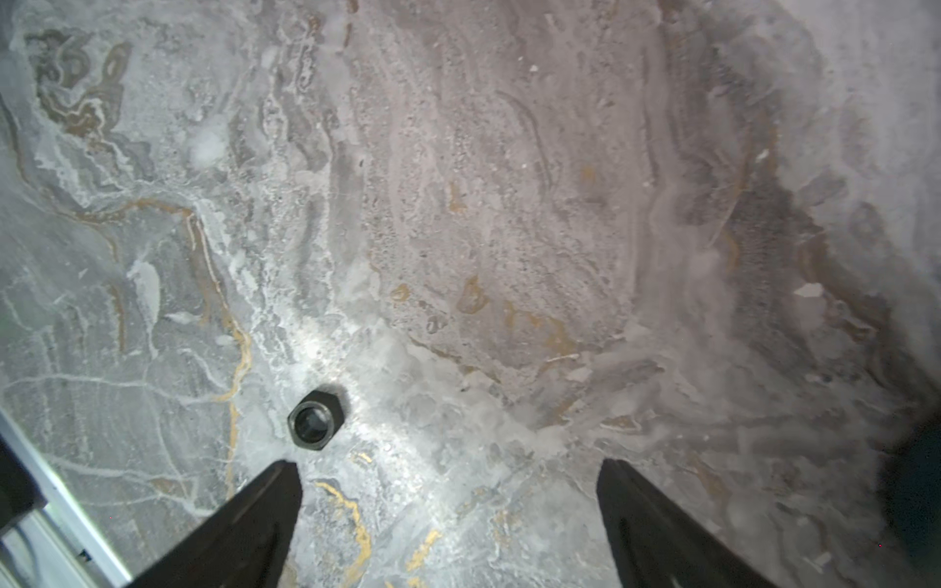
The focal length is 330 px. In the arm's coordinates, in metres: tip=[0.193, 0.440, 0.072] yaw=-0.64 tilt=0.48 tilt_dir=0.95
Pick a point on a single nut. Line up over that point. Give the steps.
Single nut: pixel (315, 418)
Spot straight below the gripper: (456, 410)
Offset right in the image ≈ -0.062 m
Offset up in the image ≈ -0.001 m
Image right, in the arm's axes = (cos(yaw), sin(yaw)) = (cos(-0.64), sin(-0.64)) = (0.802, -0.597)
Image up, in the arm's axes = (-sin(yaw), cos(yaw)) = (0.597, 0.802)
Move = offset right · image right + offset up · image up = -0.062 · (0.802, -0.597) + (-0.001) · (0.597, 0.802) = (-0.050, 0.036) m
Goal = tip + move = (0.193, 0.440) + (-0.050, 0.036) = (0.143, 0.476) m
Distance to move = √((-0.050)² + 0.036²) = 0.062 m
Lined up before the move (within 0.02 m)? 0.062 ≥ 0.02, so no
